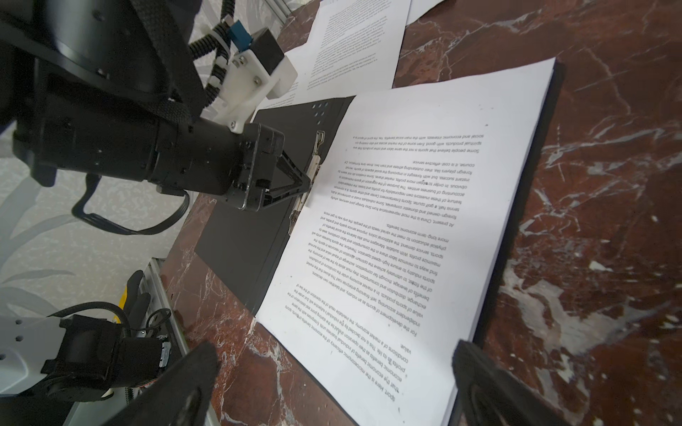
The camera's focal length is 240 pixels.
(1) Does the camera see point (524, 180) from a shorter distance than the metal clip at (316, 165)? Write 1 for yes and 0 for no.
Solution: 1
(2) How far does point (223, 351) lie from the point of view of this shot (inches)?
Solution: I'd estimate 12.5 in.
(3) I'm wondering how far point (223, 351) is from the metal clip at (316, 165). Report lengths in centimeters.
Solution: Close to 26.1 cm.
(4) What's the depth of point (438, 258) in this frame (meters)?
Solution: Its depth is about 0.191 m.
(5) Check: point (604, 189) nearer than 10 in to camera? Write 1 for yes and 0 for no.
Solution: 1
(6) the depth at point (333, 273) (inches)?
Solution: Depth: 9.8 in.
